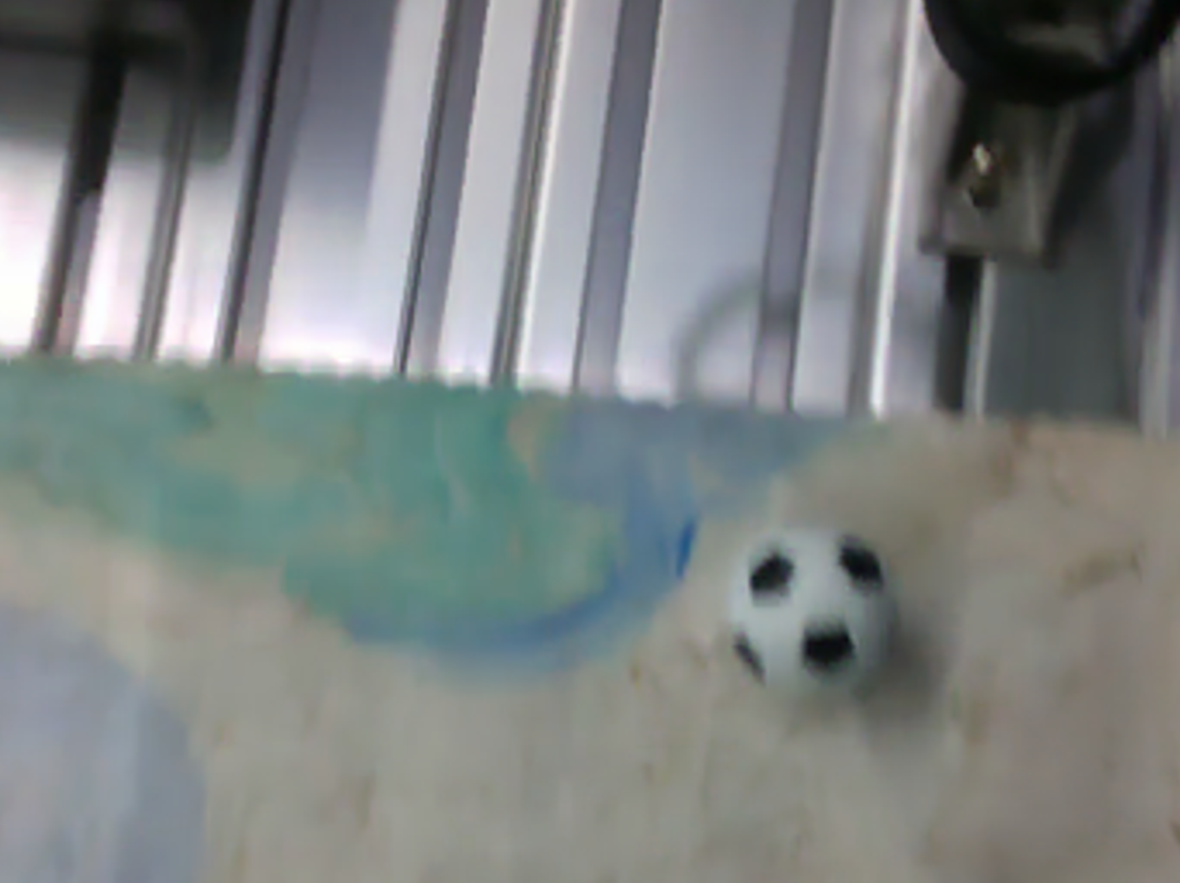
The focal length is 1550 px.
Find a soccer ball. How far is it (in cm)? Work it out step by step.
Location: (812, 591)
Endpoints: (729, 610), (895, 610)
Apparent size = 895 - 729 = 166 px
Real size ≈ 3.2 cm
Distance = focal length × real size / apparent size = 1550 × 3.2 / 166 = 29.9 cm
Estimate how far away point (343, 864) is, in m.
0.320
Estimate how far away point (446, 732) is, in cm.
32.6
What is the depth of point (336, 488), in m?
0.335
